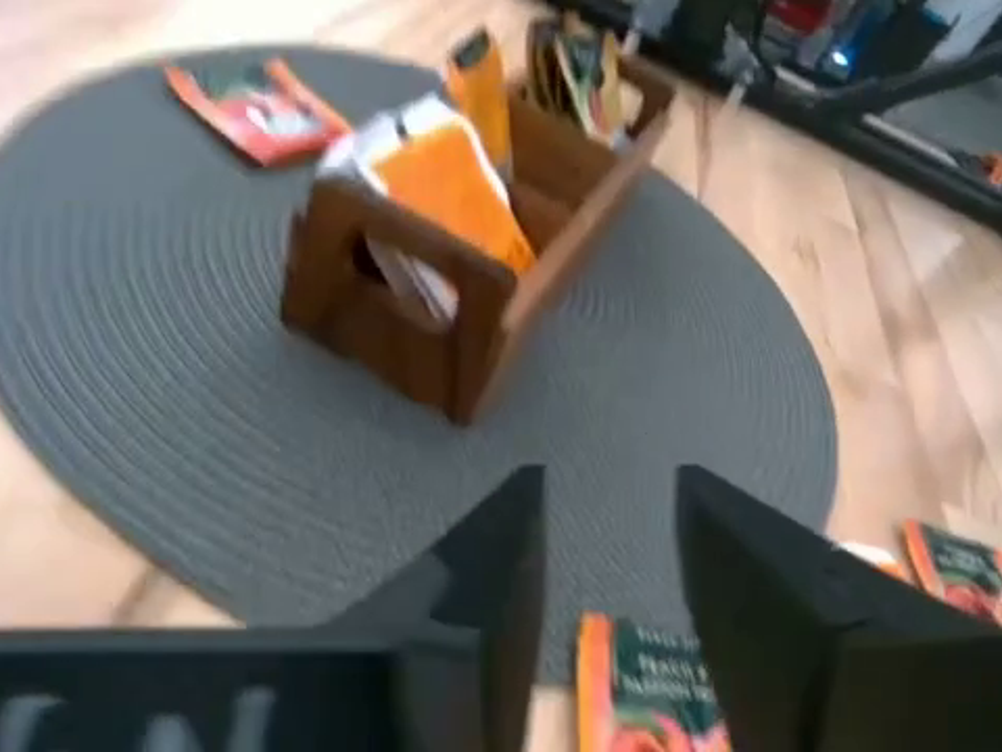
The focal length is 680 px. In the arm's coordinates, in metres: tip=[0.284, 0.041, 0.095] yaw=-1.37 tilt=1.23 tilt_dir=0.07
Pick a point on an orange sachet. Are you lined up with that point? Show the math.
Orange sachet: at (641, 684)
Going straight down, the gripper lands at: (458, 737)
Gap right in the image ≈ 0.051 m
Gap up in the image ≈ 0.020 m
Image right, in the arm's axes = (cos(yaw), sin(yaw)) = (cos(-1.37), sin(-1.37)) = (0.199, -0.980)
Image up, in the arm's axes = (-sin(yaw), cos(yaw)) = (0.980, 0.199)
Move = gap right · image right + gap up · image up = 0.051 · (0.199, -0.980) + 0.020 · (0.980, 0.199) = (0.030, -0.046) m
New position = tip + move = (0.284, 0.041) + (0.030, -0.046) = (0.314, -0.005) m
Distance to move = √(0.030² + (-0.046)²) = 0.055 m
Lined up (within 0.02 m)? 0.055 ≥ 0.02, so no
